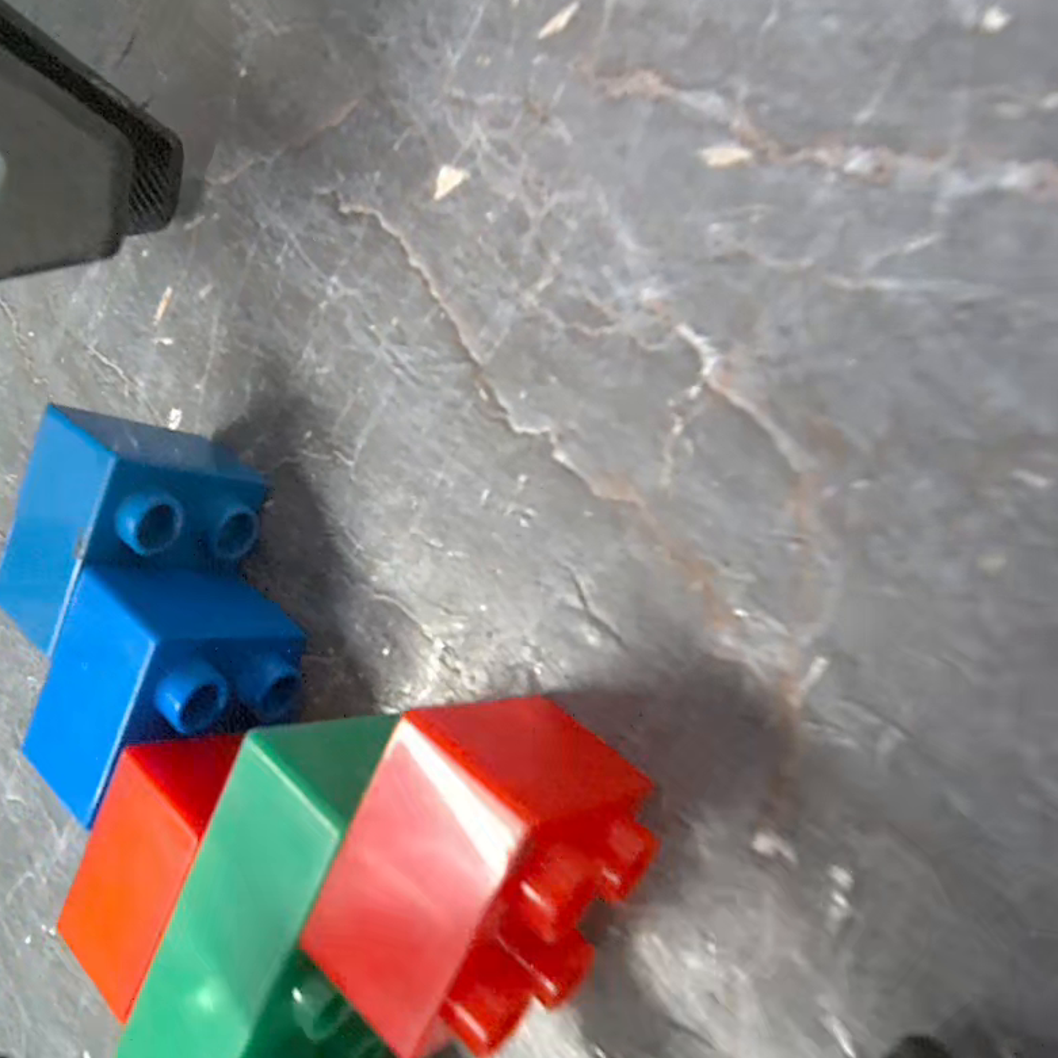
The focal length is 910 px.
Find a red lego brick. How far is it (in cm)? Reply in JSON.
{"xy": [495, 835], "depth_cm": 9.4}
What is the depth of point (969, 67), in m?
0.097
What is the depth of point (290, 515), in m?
0.153
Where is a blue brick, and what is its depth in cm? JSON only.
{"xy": [133, 491], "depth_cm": 13.7}
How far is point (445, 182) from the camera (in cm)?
13.6
